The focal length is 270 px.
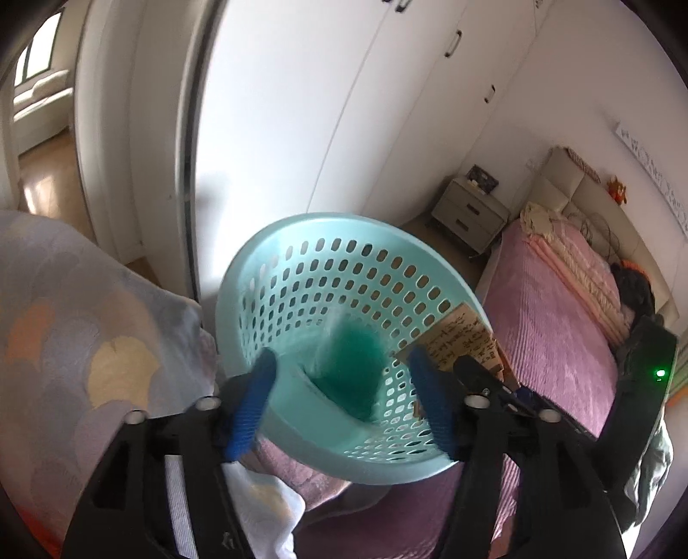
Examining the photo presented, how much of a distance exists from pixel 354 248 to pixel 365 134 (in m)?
0.512

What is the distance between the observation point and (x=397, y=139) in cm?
80.1

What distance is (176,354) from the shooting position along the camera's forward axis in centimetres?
14.0

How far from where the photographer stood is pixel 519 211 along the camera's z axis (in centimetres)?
168.9

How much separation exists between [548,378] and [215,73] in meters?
0.939

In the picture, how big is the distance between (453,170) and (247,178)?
1757 millimetres

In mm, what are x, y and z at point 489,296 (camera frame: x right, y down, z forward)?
(520, 42, 847)

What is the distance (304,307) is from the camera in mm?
326

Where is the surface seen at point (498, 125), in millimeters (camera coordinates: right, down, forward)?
(1149, -1191, 1464)

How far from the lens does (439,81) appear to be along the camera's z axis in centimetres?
68.0

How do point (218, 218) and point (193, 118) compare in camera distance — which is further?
point (218, 218)

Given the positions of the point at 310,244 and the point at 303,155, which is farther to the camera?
the point at 303,155

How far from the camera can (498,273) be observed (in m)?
0.981

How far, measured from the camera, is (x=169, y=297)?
17.2 centimetres

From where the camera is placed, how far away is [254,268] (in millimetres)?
201

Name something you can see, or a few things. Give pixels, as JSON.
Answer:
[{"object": "green packet", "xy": [351, 370]}]

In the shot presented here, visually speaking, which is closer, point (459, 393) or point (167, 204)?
point (459, 393)

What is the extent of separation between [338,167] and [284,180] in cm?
20.2
